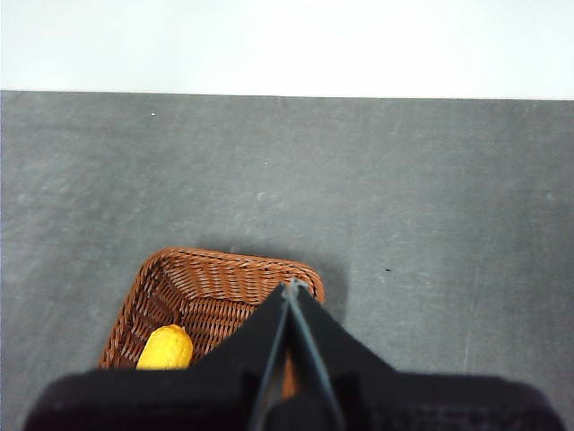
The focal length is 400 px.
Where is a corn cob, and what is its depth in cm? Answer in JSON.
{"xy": [166, 348], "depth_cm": 37.7}
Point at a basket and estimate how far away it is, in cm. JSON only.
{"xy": [207, 279], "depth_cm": 43.4}
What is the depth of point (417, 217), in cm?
49.5
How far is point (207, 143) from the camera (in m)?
0.597
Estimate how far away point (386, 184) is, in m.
0.526
